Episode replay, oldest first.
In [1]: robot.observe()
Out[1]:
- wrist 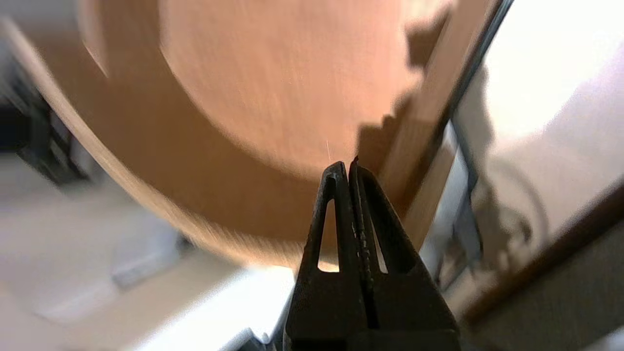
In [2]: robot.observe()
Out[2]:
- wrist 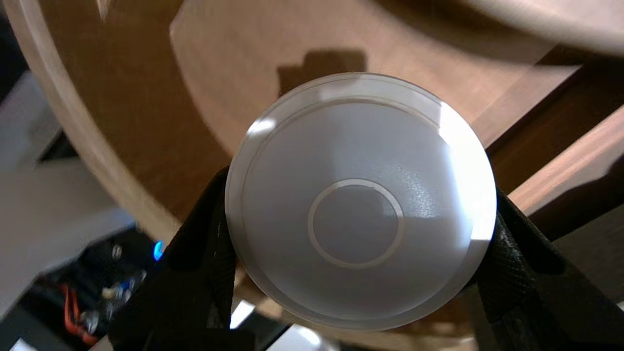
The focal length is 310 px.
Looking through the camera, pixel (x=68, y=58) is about 17.4 cm away.
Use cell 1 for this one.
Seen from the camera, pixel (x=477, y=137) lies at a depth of 63.1 cm.
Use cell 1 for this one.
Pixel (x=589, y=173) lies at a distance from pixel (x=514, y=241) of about 19.2 cm.
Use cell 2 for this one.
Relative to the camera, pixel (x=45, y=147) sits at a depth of 28.6 cm.
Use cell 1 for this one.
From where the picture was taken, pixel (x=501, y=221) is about 66.0 cm away.
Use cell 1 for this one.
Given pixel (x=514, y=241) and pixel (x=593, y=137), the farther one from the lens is pixel (x=514, y=241).
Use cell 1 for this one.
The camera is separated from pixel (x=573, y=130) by 55.2 cm.
